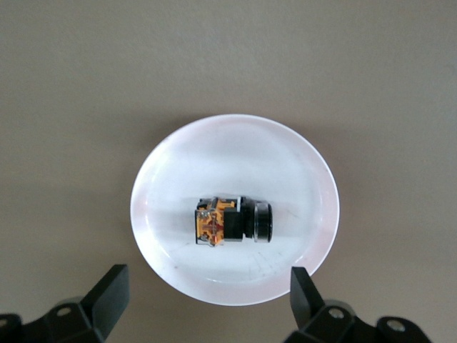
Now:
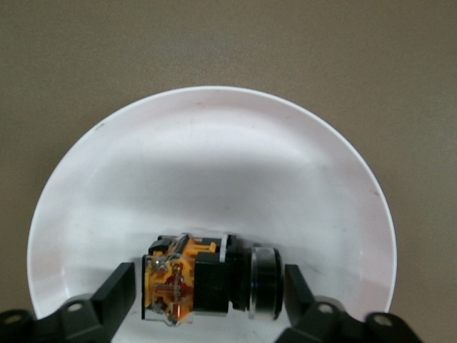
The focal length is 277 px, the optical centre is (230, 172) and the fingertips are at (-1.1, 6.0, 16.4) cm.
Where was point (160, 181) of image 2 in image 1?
[199, 167]
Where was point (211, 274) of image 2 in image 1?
[233, 219]
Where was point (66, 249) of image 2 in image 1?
[147, 209]
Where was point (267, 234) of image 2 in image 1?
[265, 195]
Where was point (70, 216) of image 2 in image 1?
[148, 190]
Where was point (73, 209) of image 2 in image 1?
[149, 185]
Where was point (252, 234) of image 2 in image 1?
[255, 195]
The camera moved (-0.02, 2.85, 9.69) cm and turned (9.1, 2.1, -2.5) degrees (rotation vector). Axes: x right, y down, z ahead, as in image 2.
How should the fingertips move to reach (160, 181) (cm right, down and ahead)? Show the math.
Match in image 1: (199, 167)
Lens distortion: small
Corrected for the turn = (199, 167) rotated by (-9.1, -2.1, 2.5) degrees = (188, 210)
Shift in y = 210 - 181 = 29 px
Pixels from centre = 210 - 172 = 38 px
Depth = (focal length × move down - pixels from centre × move ahead) / shift = (277 × 2.85 - 38 × 9.69) / 29 = (789.45 - 368.22) / 29 = 421.23 / 29 = 14.5 cm
Right of the camera = (x - centre x) × depth / focal length = (160 - 230) × 14.5 / 277 = -3.7 cm
Down from the camera = (y - centre y) × depth / focal length = (181 - 172) × 14.5 / 277 = 0.5 cm
Offset = (right, down, depth) - fingertips = (-3.7, 0.5, 14.5) - (-1.1, 6.0, 16.4) = (-2.6, -5.5, -1.9) cm
Between the fingers? no
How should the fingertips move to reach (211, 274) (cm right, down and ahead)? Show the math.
Match in image 1: (233, 219)
Lens distortion: small
Corrected for the turn = (233, 219) rotated by (-9.1, -2.1, 2.5) degrees = (220, 266)
Shift in x = 220 - 211 = 9 px, too small to triangulate
Depth ≈ 12.8 cm
Right of the camera = (x - centre x) × depth / focal length = (211 - 230) × 12.8 / 277 = -0.9 cm
Down from the camera = (y - centre y) × depth / focal length = (274 - 172) × 12.8 / 277 = 4.7 cm
Offset = (right, down, depth) - fingertips = (-0.9, 4.7, 12.8) - (-1.1, 6.0, 16.4) = (0.2, -1.3, -3.6) cm
Between the fingers? maybe
